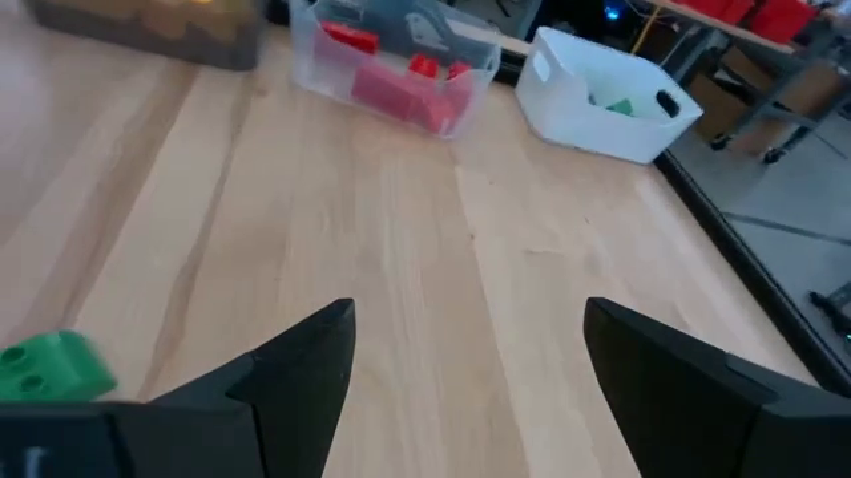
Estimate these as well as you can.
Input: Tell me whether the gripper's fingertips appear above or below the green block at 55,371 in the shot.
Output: Above.
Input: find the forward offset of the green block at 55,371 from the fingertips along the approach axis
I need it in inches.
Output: 1.8 inches.
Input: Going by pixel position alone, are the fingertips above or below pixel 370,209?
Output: Below.
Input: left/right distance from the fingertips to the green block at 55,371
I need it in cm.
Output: 15.9 centimeters left.
